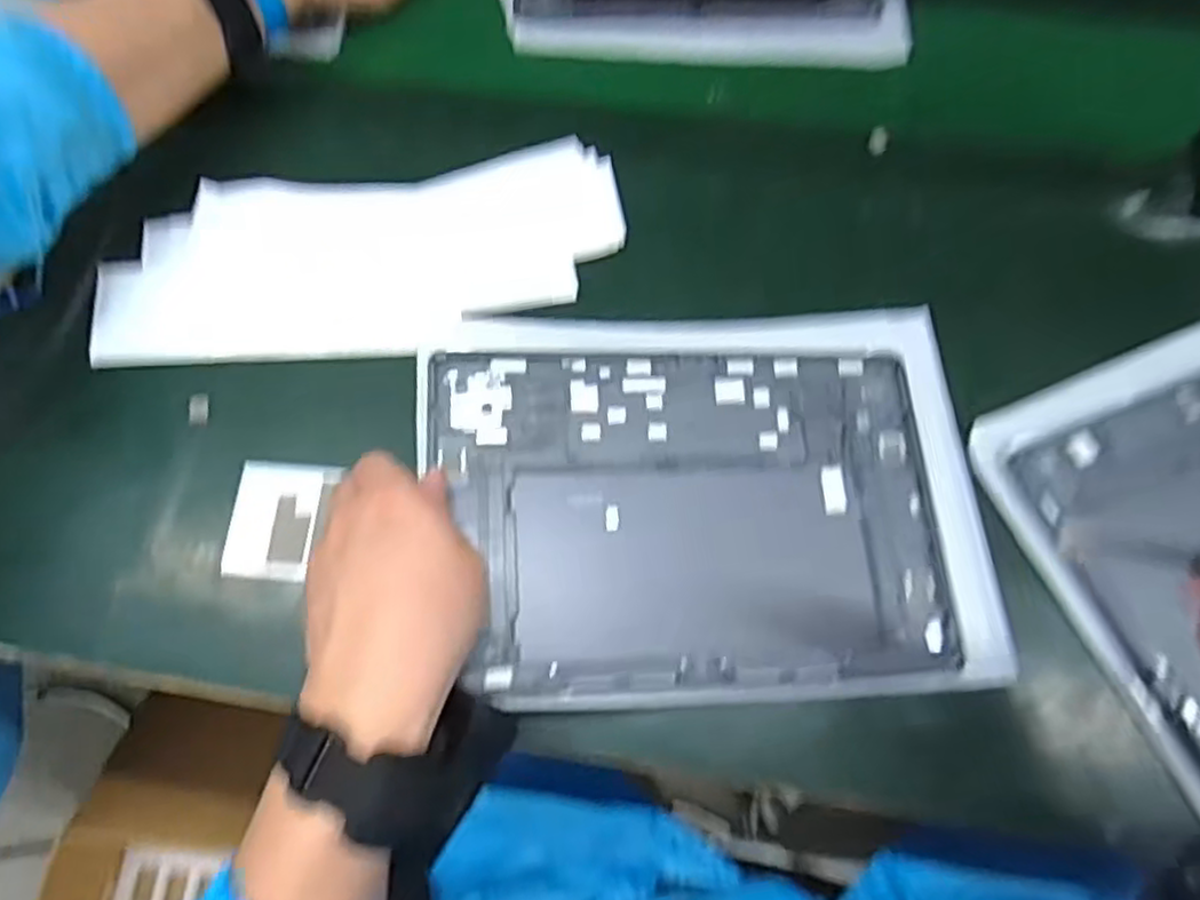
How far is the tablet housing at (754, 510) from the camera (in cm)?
40.4
